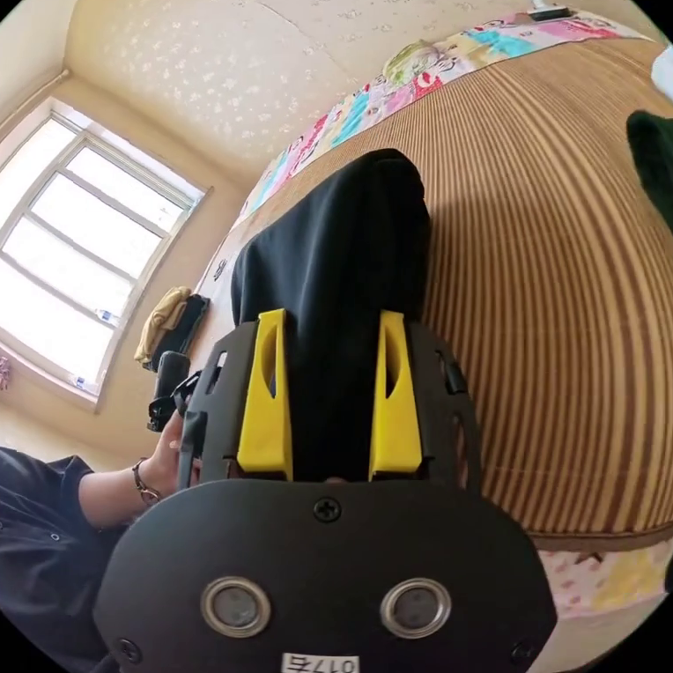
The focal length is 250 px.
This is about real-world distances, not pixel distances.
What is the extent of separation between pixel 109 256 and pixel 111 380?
0.928 m

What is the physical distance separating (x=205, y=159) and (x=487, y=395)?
96.41 inches

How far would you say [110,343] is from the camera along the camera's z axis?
1.277 m

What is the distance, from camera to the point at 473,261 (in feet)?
0.652

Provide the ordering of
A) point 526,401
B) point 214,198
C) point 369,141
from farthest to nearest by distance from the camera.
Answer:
point 214,198 → point 369,141 → point 526,401

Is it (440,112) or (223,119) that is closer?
(440,112)

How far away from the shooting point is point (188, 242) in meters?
1.592

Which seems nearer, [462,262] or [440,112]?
[462,262]

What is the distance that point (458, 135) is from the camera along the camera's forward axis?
0.913 ft

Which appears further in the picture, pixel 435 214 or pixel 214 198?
pixel 214 198

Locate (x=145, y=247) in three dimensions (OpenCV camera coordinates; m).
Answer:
(-1.516, -0.682, 1.531)

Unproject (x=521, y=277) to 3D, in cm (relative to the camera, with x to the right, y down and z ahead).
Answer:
(14.7, -4.5, 16.1)

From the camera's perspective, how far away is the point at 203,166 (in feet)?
5.272

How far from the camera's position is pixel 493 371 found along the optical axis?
0.507 ft

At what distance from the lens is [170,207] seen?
1657 mm

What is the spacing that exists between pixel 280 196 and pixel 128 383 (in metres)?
1.551

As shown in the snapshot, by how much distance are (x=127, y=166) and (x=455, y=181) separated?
2.504 metres

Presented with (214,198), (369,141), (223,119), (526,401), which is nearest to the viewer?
(526,401)

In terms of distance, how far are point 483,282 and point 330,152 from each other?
2.399 ft

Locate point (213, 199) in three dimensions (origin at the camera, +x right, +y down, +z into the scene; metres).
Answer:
(-1.017, -1.122, 1.699)

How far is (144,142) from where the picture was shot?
1231 mm

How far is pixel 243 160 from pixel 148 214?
36.02 inches

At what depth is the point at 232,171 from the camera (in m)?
1.714
